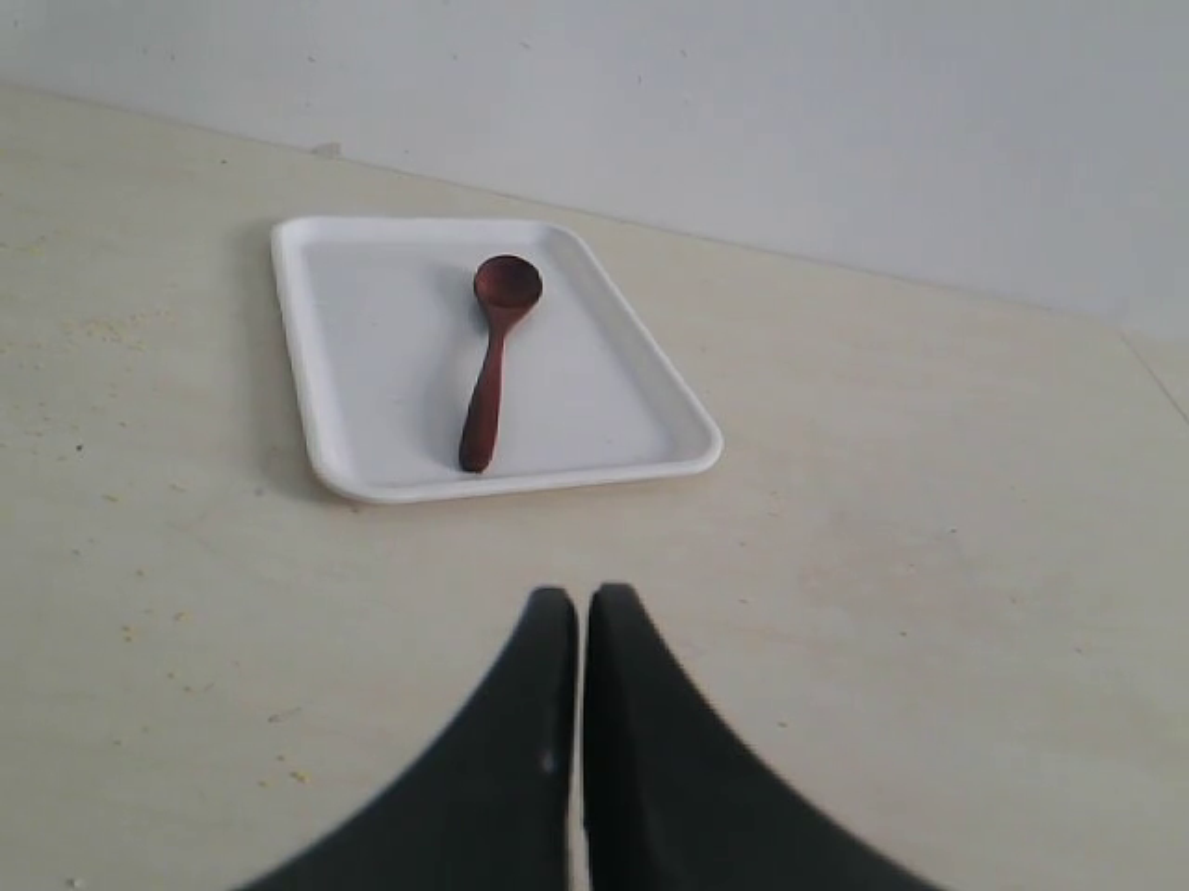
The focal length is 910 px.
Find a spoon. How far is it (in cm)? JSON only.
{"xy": [506, 279], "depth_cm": 52.2}
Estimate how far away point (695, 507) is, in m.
0.42
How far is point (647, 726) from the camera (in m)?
0.08
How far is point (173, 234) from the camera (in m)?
0.53
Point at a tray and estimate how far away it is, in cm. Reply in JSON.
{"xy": [385, 333], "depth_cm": 48.8}
